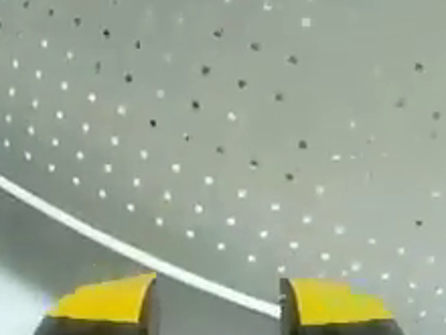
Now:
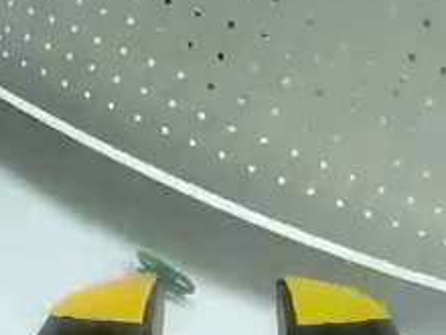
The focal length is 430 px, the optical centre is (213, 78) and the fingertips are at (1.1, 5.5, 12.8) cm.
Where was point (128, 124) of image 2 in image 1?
[94, 200]
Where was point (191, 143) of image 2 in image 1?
[158, 221]
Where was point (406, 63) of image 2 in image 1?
[380, 130]
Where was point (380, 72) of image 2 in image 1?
[352, 141]
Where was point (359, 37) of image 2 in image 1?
[331, 111]
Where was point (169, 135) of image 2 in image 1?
[135, 212]
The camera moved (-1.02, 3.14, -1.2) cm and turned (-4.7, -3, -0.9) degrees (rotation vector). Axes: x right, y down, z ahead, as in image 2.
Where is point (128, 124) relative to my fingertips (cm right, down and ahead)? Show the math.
In image 1: (94, 200)
Lens distortion: too large to triangulate
Estimated depth ~ 36.1 cm
Right of the camera ~ -7.3 cm
Down from the camera ~ 4.0 cm
From the fingertips = (right, down, depth) - fingertips = (-7.3, 4.0, 36.1) - (1.1, 5.5, 12.8) = (-8.4, -1.5, 23.3) cm
Would closing now pinch that exact spot? no
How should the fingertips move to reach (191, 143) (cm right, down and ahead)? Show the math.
In image 1: (158, 221)
Lens distortion: too large to triangulate
Estimated depth ~ 34.8 cm
Right of the camera = (x - centre x) * depth / focal length = (191 - 213) * 34.8 / 430 = -1.8 cm
Down from the camera = (y - centre y) * depth / focal length = (143 - 78) * 34.8 / 430 = 5.3 cm
From the fingertips = (right, down, depth) - fingertips = (-1.8, 5.3, 34.8) - (1.1, 5.5, 12.8) = (-2.9, -0.2, 22.0) cm
Would closing now pinch that exact spot? no
